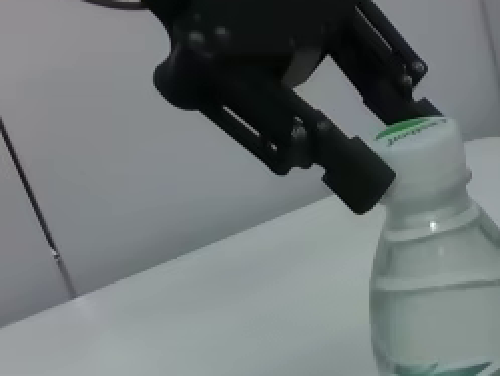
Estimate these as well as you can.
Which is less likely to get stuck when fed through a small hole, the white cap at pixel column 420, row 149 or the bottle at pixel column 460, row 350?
the white cap
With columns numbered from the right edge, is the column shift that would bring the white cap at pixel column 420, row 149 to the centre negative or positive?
positive
